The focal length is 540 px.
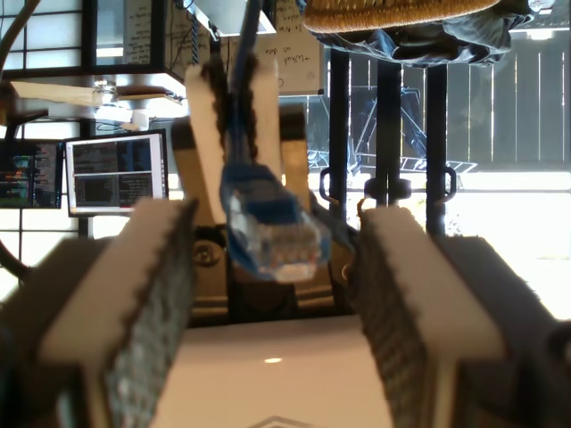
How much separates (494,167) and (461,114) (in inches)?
13.59

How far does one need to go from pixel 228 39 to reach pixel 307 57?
1.221 ft

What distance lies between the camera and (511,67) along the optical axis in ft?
9.488

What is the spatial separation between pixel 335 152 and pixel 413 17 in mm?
1069

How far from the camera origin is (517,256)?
316.6 cm

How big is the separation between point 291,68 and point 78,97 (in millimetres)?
861

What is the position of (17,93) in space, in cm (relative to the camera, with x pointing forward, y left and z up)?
(180.6, 87.6, 41.0)

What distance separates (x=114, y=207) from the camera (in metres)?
2.068

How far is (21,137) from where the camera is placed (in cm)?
233.5

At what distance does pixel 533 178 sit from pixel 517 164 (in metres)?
0.122

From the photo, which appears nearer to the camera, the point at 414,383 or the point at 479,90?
the point at 414,383

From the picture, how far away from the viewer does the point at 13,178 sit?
7.139ft

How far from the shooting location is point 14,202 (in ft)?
7.189

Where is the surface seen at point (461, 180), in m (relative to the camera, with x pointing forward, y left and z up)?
(3.092, -1.010, 0.210)

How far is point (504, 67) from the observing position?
290.3 centimetres

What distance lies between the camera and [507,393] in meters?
0.064

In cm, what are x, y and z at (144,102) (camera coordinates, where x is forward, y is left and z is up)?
(187.9, 47.7, 39.5)

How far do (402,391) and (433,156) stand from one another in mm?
2319

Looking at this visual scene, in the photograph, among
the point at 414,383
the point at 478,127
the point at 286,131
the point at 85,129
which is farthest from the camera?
the point at 478,127

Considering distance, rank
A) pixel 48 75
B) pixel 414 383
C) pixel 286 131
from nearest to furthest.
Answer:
pixel 414 383, pixel 286 131, pixel 48 75

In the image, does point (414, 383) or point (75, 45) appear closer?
point (414, 383)

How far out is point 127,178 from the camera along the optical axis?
79.71 inches

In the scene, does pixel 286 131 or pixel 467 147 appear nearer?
pixel 286 131
